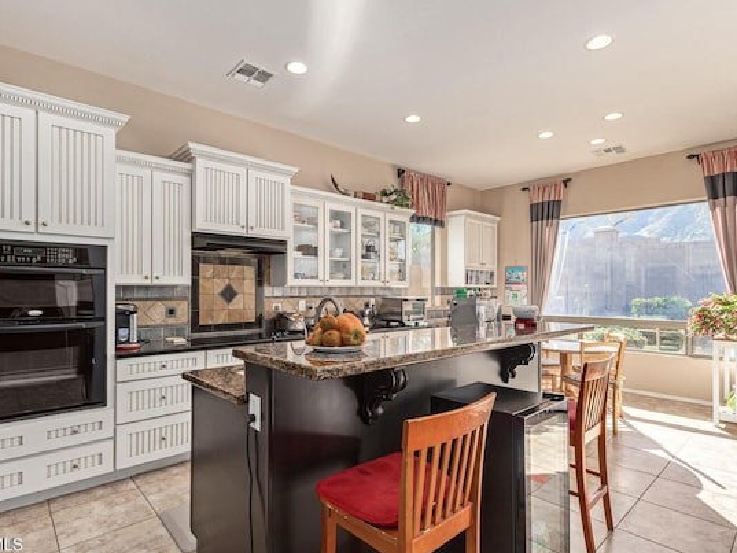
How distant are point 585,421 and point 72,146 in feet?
11.3

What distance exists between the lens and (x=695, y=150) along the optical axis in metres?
5.04

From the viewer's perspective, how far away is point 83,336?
8.94 feet

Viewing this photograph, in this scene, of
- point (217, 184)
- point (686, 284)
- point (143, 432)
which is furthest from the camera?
point (686, 284)

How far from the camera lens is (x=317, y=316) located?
7.49 ft

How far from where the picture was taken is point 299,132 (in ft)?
15.0

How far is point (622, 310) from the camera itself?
572cm

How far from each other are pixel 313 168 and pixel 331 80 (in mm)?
1481

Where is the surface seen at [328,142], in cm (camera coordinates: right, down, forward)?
(-46, -154, 487)

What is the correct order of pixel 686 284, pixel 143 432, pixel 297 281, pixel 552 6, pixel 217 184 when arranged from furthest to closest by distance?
1. pixel 686 284
2. pixel 297 281
3. pixel 217 184
4. pixel 143 432
5. pixel 552 6

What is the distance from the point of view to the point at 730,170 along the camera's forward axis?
472cm

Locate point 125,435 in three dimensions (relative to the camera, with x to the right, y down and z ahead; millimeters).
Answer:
(-1670, 1093, 2909)

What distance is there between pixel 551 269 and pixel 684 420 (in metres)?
2.49

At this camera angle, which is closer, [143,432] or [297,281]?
[143,432]

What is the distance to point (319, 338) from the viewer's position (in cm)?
158

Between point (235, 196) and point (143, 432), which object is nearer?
point (143, 432)

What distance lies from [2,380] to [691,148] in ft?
22.3

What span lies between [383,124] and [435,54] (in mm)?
1302

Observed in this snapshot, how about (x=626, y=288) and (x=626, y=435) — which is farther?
(x=626, y=288)

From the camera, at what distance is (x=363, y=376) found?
182 centimetres

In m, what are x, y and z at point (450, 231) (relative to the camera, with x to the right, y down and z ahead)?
(1.22, -0.67, 6.34)

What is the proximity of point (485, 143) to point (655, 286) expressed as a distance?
2892 mm

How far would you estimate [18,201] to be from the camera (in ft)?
8.32
